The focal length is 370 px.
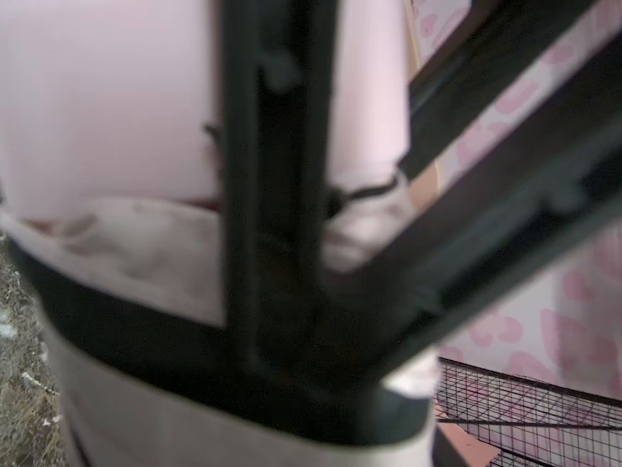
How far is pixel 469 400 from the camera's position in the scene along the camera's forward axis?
0.609 meters

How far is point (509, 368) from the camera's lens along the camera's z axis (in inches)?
23.58

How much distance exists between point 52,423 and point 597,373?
611 mm

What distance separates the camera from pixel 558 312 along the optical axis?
56.5 centimetres

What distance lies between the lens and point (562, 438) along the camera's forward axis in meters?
0.550

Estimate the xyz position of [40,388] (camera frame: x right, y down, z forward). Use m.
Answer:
(-0.178, 0.095, 0.223)

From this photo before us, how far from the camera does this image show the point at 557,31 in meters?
0.068

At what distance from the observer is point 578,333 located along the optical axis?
552mm

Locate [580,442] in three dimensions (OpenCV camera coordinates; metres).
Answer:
(0.328, 0.241, 0.540)

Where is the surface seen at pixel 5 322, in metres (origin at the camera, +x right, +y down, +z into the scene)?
(-0.192, 0.053, 0.209)

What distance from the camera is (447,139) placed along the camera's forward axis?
0.245ft

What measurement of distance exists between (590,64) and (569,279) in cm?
59.7

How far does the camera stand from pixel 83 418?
5.1 centimetres

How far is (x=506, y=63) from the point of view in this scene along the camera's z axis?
0.235 feet
